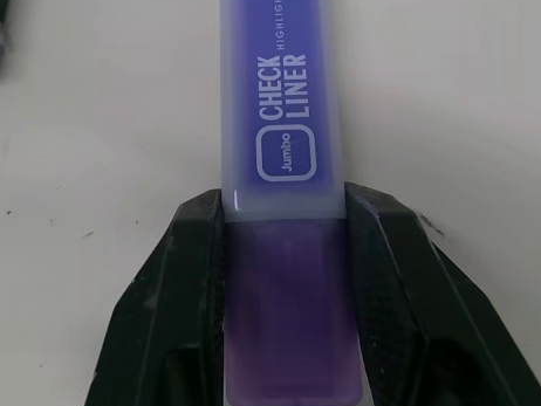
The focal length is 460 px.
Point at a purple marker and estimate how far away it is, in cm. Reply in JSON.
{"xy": [292, 338], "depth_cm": 8.3}
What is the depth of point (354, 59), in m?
0.11
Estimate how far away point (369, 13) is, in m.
0.12
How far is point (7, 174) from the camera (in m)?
0.11
